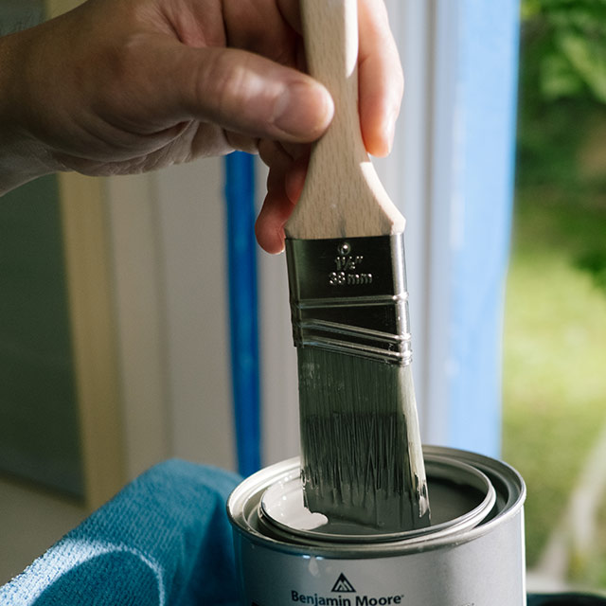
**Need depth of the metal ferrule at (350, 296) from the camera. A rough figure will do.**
Approximately 0.37 m.

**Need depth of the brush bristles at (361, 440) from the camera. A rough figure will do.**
Approximately 0.37 m.

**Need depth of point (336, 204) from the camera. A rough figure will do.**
Approximately 0.36 m.

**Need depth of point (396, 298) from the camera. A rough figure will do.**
Approximately 0.36 m.

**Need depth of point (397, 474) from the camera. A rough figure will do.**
Approximately 0.37 m.

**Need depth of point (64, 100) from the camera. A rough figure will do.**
Approximately 0.42 m.

